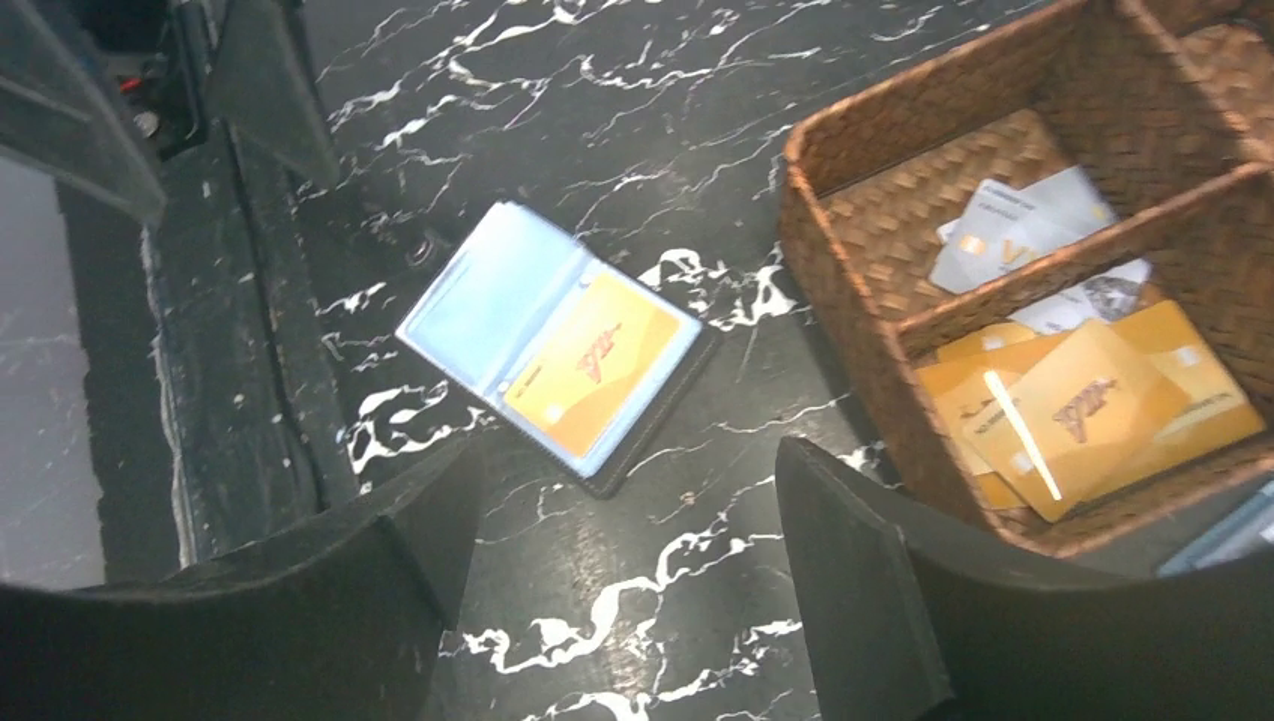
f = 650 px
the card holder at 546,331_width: 10 centimetres.
